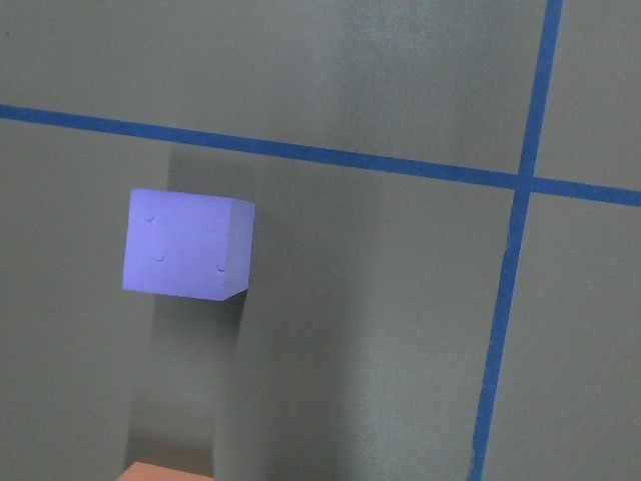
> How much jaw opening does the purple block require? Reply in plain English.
The physical width of the purple block comes out to 0.080 m.
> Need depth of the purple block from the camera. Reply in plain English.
The z-distance from the camera to the purple block is 0.272 m.
